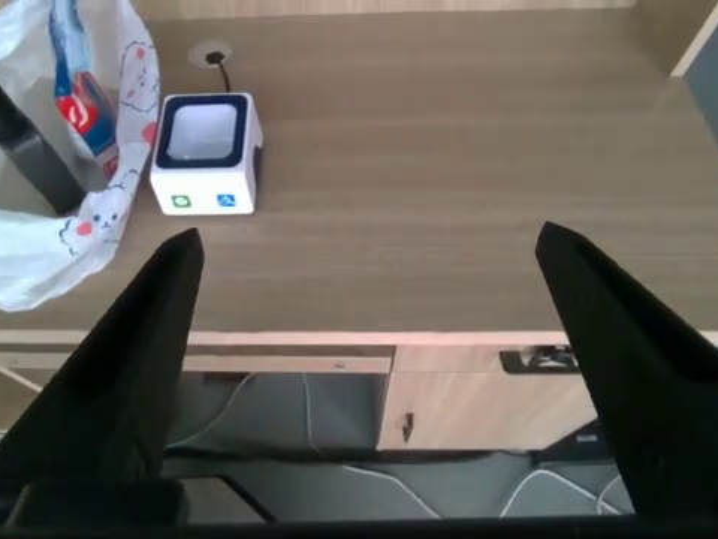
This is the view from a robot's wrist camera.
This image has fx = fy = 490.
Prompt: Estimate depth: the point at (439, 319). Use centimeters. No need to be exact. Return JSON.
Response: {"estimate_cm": 45}

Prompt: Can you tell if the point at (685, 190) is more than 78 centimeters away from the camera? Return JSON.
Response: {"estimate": false}

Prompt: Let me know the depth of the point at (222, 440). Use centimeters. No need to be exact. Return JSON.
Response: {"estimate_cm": 106}

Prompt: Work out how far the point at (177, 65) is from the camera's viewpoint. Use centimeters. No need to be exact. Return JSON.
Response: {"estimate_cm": 63}

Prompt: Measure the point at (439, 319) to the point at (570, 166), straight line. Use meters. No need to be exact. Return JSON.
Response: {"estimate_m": 0.24}

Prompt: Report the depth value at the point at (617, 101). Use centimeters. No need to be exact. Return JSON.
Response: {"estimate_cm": 60}

